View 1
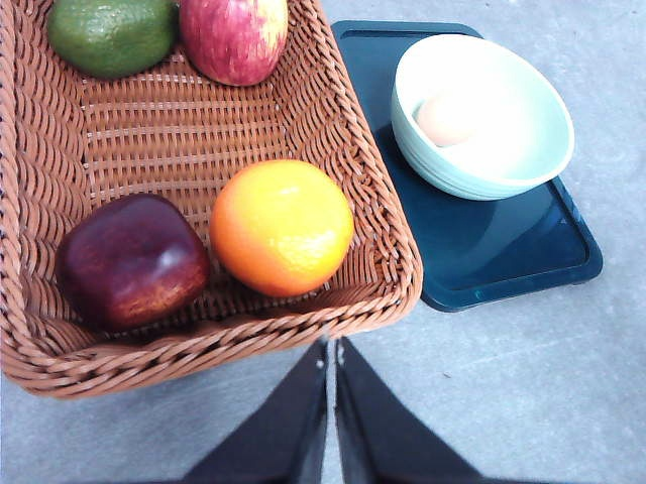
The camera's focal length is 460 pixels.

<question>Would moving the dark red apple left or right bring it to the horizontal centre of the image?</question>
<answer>right</answer>
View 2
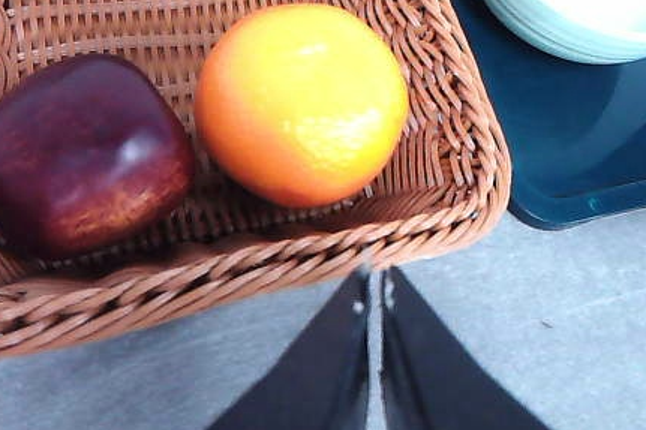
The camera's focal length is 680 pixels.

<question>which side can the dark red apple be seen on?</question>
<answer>left</answer>
